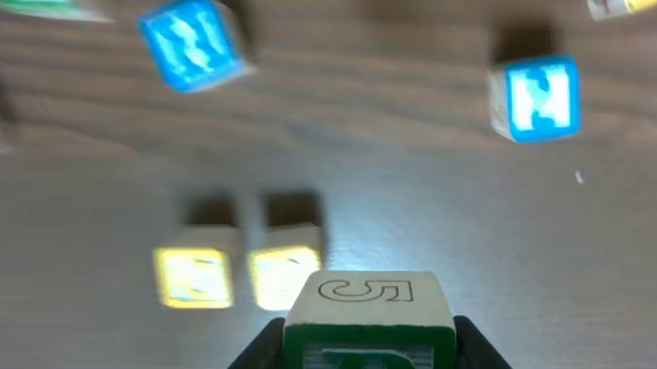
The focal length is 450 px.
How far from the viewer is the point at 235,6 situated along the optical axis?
0.211 metres

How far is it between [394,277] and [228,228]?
0.152 meters

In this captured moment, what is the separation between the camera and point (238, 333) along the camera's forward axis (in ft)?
0.840

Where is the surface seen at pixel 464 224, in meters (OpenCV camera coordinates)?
(0.071, 0.021, 0.230)

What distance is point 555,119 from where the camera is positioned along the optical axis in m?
0.184

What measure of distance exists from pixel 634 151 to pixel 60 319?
0.321 metres

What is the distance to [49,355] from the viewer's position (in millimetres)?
269

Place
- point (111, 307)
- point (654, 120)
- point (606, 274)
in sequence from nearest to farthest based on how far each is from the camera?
point (654, 120), point (606, 274), point (111, 307)

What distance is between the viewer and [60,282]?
0.838 ft

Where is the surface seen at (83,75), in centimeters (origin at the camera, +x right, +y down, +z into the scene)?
(-11.8, -5.3, 22.5)

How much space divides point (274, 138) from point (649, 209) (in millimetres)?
196

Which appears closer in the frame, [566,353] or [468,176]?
[468,176]

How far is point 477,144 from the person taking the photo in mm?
219

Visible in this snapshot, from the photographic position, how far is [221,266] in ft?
0.698

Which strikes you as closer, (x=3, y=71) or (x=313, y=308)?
(x=313, y=308)

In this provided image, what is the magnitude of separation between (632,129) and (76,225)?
0.290 m

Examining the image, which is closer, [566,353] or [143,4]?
[143,4]

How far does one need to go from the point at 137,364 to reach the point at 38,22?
0.188m

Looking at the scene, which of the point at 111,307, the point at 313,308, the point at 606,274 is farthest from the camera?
the point at 111,307

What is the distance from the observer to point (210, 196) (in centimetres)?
23.6

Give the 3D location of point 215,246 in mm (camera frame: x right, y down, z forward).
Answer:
(-53, 29, 215)

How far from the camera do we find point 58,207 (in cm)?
24.4

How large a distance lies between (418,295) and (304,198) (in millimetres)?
145
